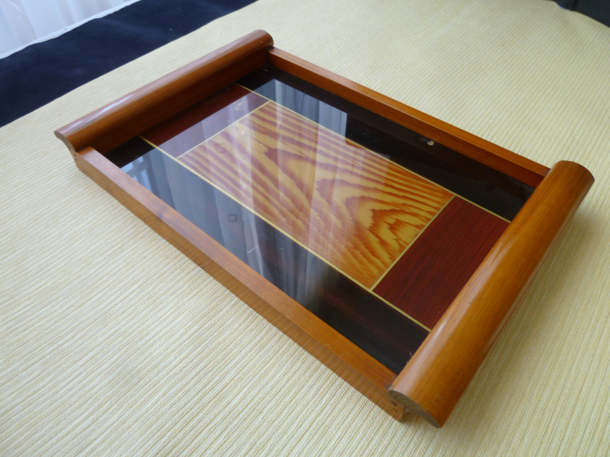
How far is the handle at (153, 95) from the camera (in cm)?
51.7
